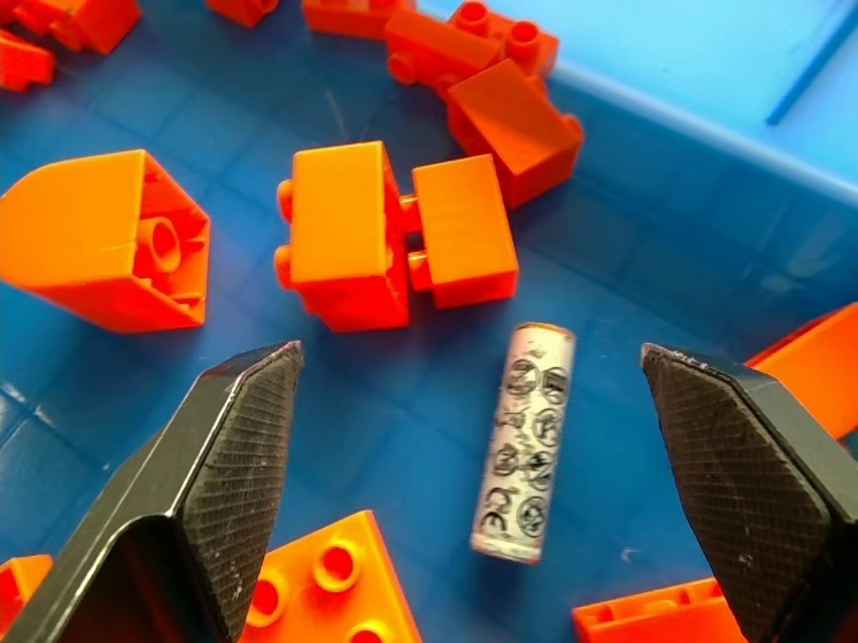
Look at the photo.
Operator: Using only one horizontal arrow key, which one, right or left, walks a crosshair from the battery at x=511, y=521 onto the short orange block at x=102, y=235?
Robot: left
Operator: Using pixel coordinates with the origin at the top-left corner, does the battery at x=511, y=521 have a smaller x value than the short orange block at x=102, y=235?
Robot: no
